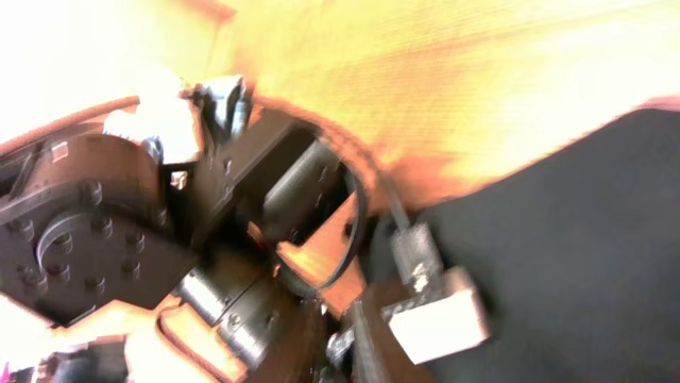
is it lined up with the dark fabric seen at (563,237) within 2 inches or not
no

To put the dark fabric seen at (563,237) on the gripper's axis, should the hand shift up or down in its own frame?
down

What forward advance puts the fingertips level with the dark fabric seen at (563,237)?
0.081 meters

